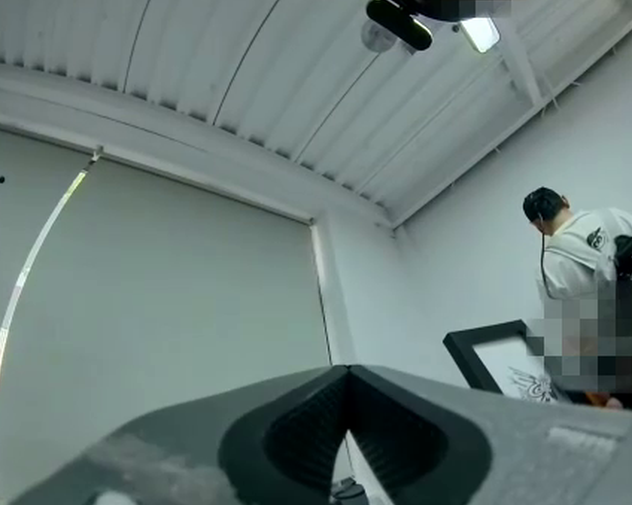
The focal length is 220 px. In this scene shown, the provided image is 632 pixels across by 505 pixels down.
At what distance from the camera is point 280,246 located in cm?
166.0

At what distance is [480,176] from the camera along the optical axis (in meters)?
1.681

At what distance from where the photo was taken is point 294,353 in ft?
4.097

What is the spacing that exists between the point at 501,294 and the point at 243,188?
7.080ft

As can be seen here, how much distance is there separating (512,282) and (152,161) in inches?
108.14

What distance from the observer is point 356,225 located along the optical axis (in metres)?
2.034

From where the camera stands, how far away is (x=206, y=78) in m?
1.187

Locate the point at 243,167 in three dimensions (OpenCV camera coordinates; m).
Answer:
(-0.551, -0.636, 1.608)

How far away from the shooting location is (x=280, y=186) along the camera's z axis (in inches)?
69.78

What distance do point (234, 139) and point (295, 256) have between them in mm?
1013

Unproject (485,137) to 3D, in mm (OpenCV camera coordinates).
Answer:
(1371, -954, 1423)

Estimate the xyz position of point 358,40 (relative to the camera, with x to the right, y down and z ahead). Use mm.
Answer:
(224, -1267, 1023)

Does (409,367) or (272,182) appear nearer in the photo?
(409,367)

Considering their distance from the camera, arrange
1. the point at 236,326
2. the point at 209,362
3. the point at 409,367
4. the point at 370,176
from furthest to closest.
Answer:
the point at 370,176
the point at 409,367
the point at 236,326
the point at 209,362

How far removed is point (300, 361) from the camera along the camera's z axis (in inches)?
48.80

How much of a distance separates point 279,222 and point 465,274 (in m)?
1.629

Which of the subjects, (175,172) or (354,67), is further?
(175,172)

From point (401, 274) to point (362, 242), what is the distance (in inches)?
20.18

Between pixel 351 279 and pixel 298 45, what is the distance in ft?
5.119

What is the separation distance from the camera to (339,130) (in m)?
1.563

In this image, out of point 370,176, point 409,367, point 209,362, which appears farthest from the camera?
point 370,176

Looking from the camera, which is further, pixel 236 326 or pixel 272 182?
pixel 272 182

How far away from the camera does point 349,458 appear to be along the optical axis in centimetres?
100.9
